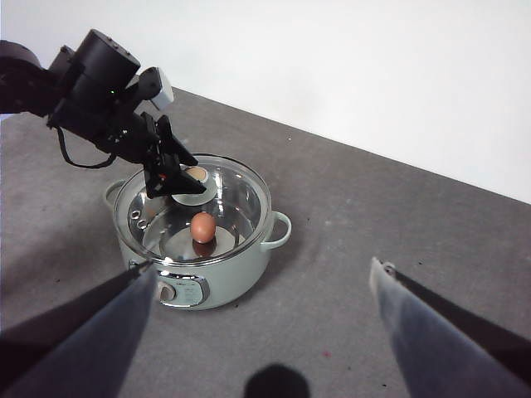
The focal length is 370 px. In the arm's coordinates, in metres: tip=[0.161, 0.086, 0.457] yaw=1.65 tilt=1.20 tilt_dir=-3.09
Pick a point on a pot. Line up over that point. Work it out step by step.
Pot: at (241, 278)
Going straight down, the gripper lands: below the picture
Offset right in the picture: about -0.013 m
Offset up in the picture: about 0.250 m
Picture right, in the arm's axes = (cos(yaw), sin(yaw)) = (cos(1.65), sin(1.65)) = (-0.079, 0.997)
Picture up, in the arm's axes = (-sin(yaw), cos(yaw)) = (-0.997, -0.079)
Move = offset right * picture right + offset up * picture up = -0.013 * (-0.079, 0.997) + 0.250 * (-0.997, -0.079) = (-0.248, -0.033) m
Goal = tip + move = (0.161, 0.086) + (-0.248, -0.033) = (-0.087, 0.053) m
Distance to move = sqrt((-0.248)^2 + (-0.033)^2) = 0.250 m
Already lined up (within 0.02 m)? 0.250 >= 0.02, so no
